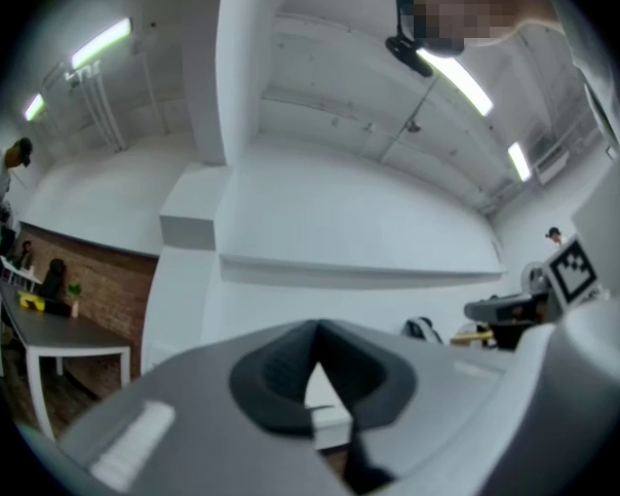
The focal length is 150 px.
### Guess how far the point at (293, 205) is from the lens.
121.4 centimetres.

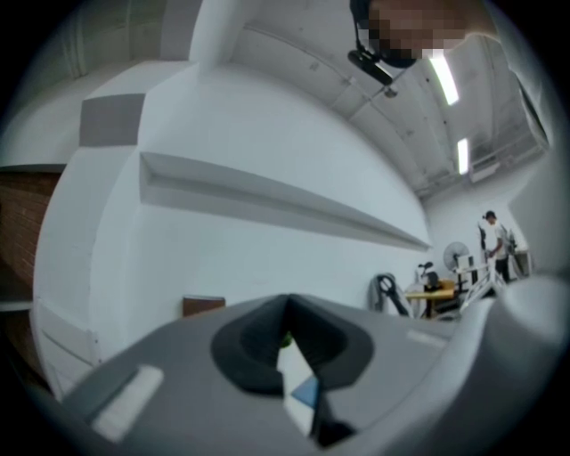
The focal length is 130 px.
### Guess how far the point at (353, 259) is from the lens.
89.5 centimetres.

